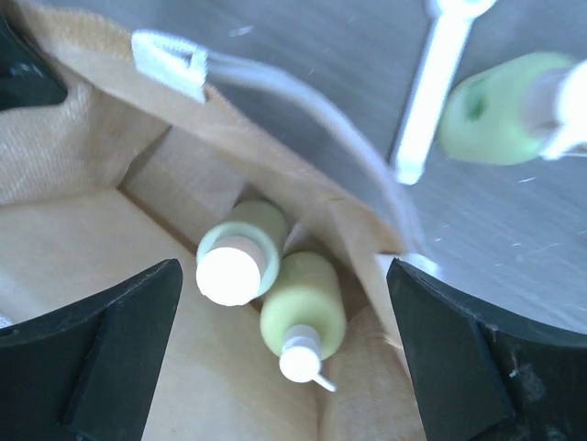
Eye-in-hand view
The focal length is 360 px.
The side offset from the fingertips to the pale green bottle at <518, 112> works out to sixteen centimetres right.
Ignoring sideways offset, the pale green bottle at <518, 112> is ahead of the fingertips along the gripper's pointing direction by fourteen centimetres.
